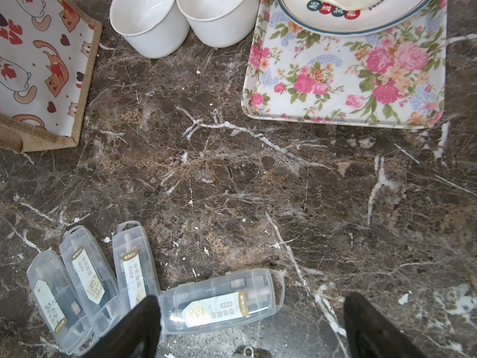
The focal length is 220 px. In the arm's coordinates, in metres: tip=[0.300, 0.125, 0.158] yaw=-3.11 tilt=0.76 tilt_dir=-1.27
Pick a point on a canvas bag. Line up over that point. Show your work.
Canvas bag: pixel (17, 38)
Going straight down, the gripper lands at: (287, 270)
Offset right in the picture ≈ -0.325 m
Offset up in the picture ≈ 0.259 m
Picture right, in the arm's axes = (cos(yaw), sin(yaw)) = (cos(-3.11), sin(-3.11)) = (-1.000, -0.032)
Picture up, in the arm's axes = (-sin(yaw), cos(yaw)) = (0.032, -1.000)
Move = offset right × picture right + offset up × picture up = -0.325 × (-1.000, -0.032) + 0.259 × (0.032, -1.000) = (0.333, -0.249) m
New position = tip + move = (0.300, 0.125) + (0.333, -0.249) = (0.633, -0.124) m
Length of the move = √(0.333² + (-0.249)²) = 0.416 m
Lined up already (within 0.02 m)? 0.416 ≥ 0.02, so no
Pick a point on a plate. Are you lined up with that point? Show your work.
Plate: pixel (315, 15)
Going straight down, the gripper lands at: (287, 270)
Offset right in the picture ≈ 0.047 m
Offset up in the picture ≈ 0.285 m
Picture right, in the arm's axes = (cos(yaw), sin(yaw)) = (cos(-3.11), sin(-3.11)) = (-1.000, -0.032)
Picture up, in the arm's axes = (-sin(yaw), cos(yaw)) = (0.032, -1.000)
Move = offset right × picture right + offset up × picture up = 0.047 × (-1.000, -0.032) + 0.285 × (0.032, -1.000) = (-0.038, -0.287) m
New position = tip + move = (0.300, 0.125) + (-0.038, -0.287) = (0.262, -0.162) m
Length of the move = √((-0.038)² + (-0.287)²) = 0.290 m
Lined up (within 0.02 m)? 0.290 ≥ 0.02, so no
